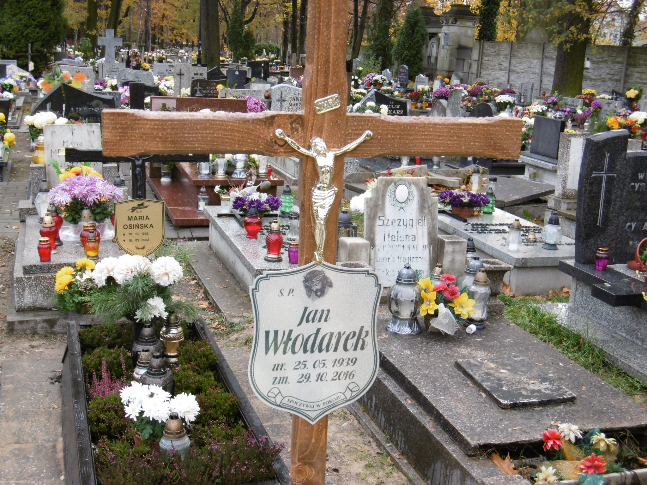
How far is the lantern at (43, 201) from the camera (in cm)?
667.1
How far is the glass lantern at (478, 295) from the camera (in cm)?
451.3
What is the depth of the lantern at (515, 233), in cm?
663.2
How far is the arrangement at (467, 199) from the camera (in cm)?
705.0
